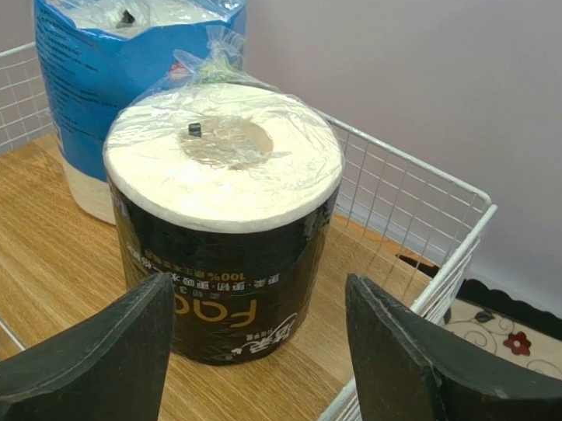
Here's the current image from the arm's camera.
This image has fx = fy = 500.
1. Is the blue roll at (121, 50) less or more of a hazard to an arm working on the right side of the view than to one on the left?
less
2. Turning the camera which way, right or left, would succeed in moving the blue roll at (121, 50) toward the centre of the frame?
left
